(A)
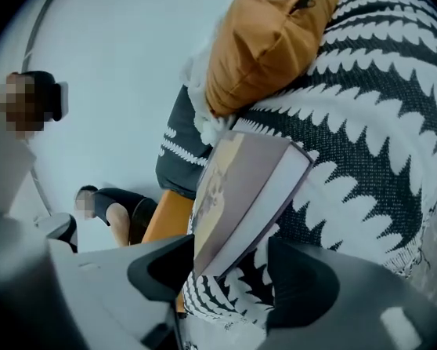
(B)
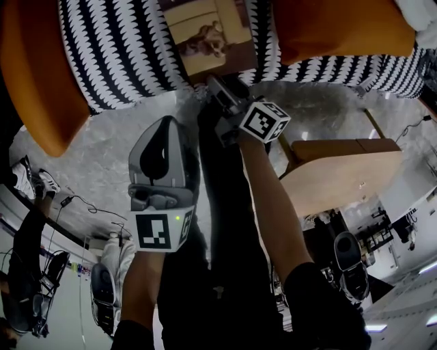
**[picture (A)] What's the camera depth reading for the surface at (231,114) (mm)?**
337

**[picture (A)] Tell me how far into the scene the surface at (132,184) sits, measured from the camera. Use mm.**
762

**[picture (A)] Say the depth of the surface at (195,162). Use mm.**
571

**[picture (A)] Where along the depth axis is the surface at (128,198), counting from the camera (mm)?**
591

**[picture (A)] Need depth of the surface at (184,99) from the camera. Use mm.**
468

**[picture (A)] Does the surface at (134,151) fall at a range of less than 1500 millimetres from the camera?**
Yes.

